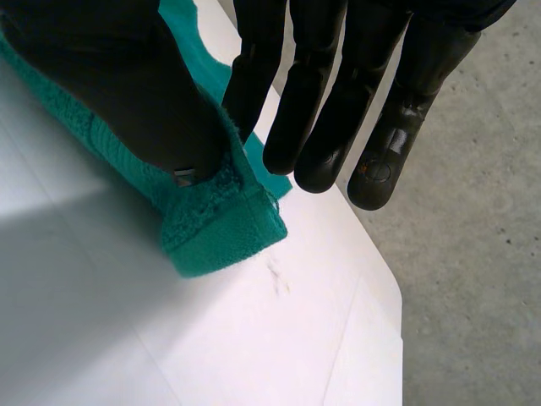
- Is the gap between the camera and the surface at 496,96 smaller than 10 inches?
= no
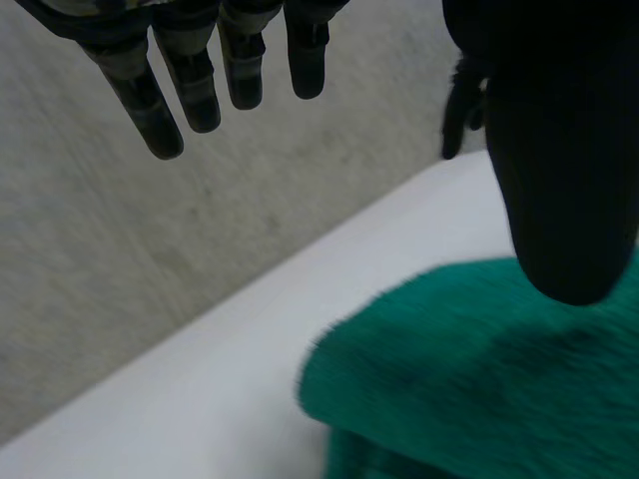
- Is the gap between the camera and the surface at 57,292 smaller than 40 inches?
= yes
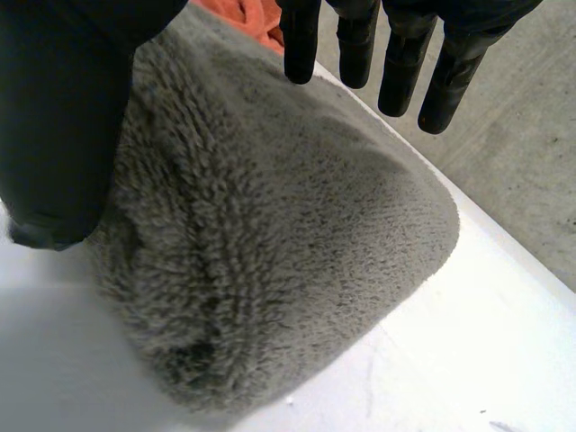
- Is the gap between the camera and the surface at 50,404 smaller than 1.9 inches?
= no
